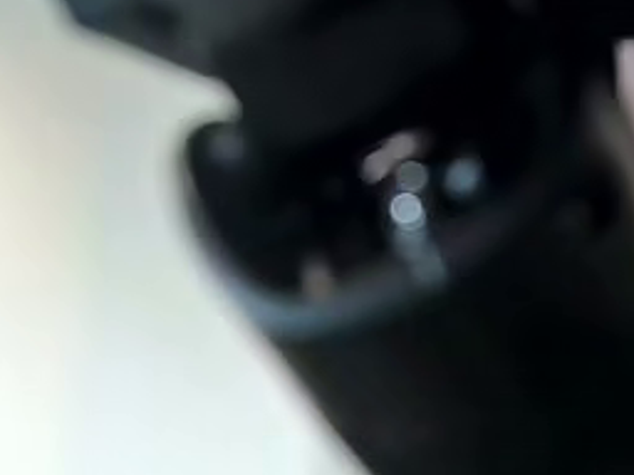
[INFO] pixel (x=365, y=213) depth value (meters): 0.064
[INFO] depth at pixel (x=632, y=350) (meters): 0.060
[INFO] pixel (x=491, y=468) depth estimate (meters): 0.067
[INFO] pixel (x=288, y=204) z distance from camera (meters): 0.067
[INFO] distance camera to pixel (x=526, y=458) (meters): 0.065
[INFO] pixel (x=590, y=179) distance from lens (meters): 0.057
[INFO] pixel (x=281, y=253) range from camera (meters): 0.066
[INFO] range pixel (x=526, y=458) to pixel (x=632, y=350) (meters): 0.014
